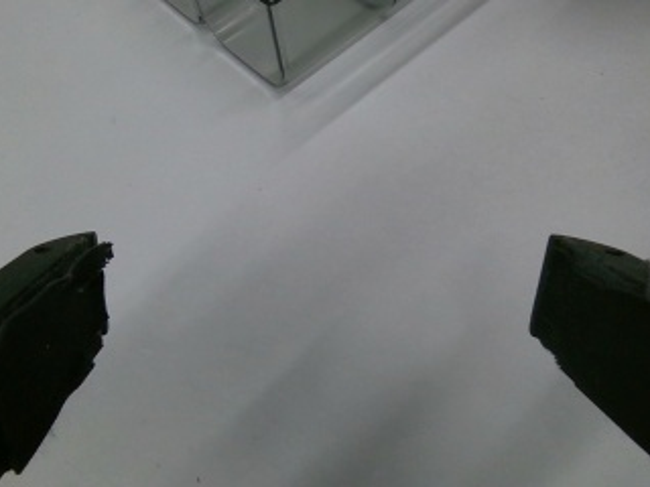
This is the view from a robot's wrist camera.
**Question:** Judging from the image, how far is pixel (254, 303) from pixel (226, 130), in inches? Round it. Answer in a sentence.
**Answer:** It comes to 3 inches.

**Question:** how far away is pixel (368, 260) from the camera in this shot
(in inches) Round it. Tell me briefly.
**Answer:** Around 6 inches.

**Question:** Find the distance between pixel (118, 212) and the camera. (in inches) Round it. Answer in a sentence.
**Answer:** It's about 7 inches away.

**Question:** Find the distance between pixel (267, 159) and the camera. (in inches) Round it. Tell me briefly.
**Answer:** About 7 inches.

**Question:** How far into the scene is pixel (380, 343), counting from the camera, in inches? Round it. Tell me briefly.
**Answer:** Close to 5 inches.

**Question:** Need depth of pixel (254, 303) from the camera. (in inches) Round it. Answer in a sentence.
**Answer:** Its depth is about 6 inches.

